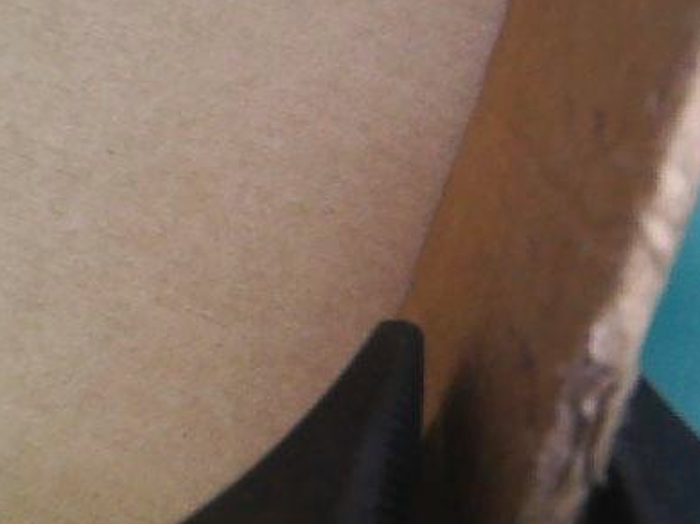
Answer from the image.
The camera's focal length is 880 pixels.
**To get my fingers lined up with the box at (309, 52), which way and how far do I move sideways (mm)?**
37 mm left

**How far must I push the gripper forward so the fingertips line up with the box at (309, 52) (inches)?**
approx. 2.9 in

